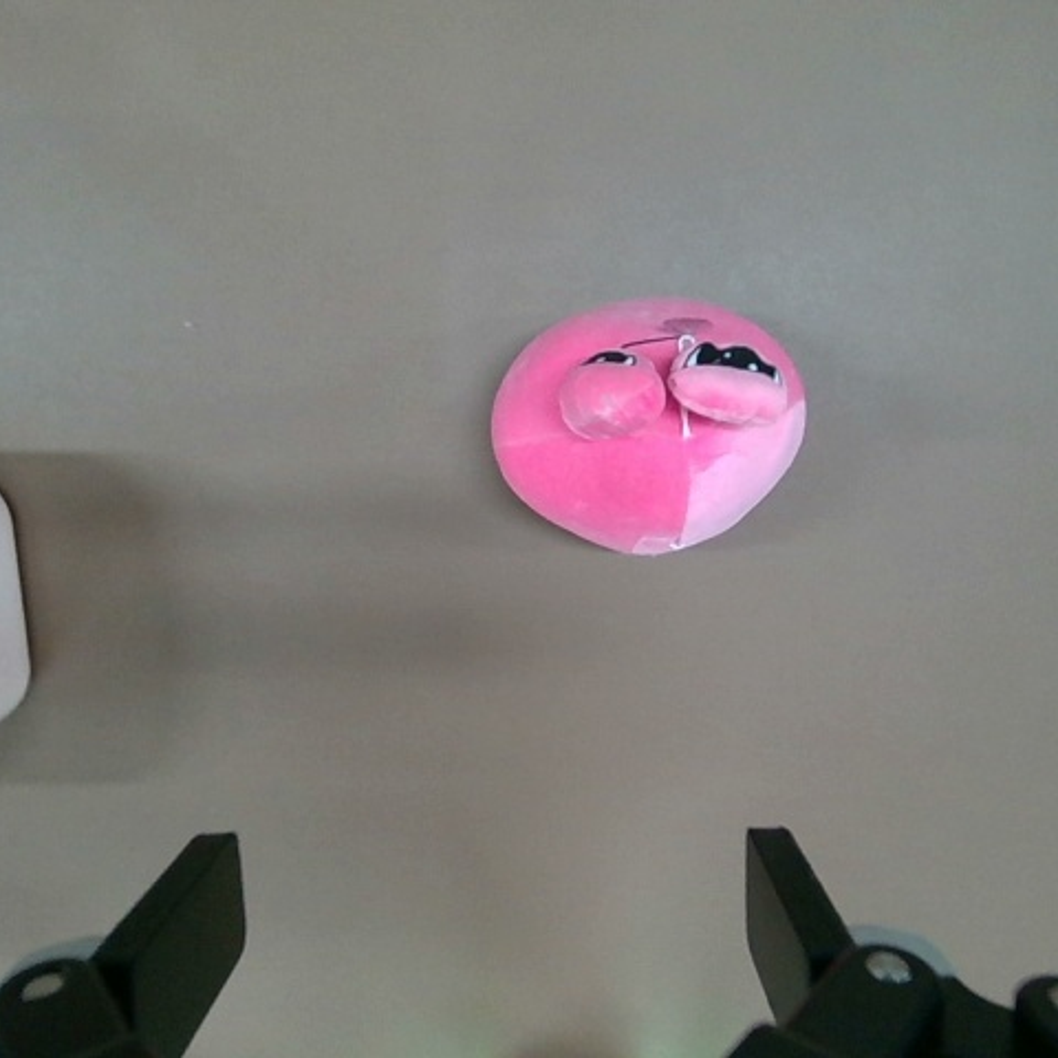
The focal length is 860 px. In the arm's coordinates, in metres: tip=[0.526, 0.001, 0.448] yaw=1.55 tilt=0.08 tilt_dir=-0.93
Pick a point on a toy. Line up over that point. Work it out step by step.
Toy: at (646, 417)
Spot straight below the gripper: (568, 527)
Gap right in the image ≈ 0.043 m
Gap up in the image ≈ 0.071 m
Image right, in the arm's axes = (cos(yaw), sin(yaw)) = (cos(1.55), sin(1.55)) = (0.021, 1.000)
Image up, in the arm's axes = (-sin(yaw), cos(yaw)) = (-1.000, 0.021)
Move = gap right * image right + gap up * image up = 0.043 * (0.021, 1.000) + 0.071 * (-1.000, 0.021) = (-0.070, 0.044) m
Target = tip + move = (0.526, 0.001) + (-0.070, 0.044) = (0.456, 0.045) m
Length of the move = sqrt((-0.070)^2 + 0.044^2) = 0.083 m
Lined up to begin with (within 0.02 m)? 0.083 >= 0.02, so no
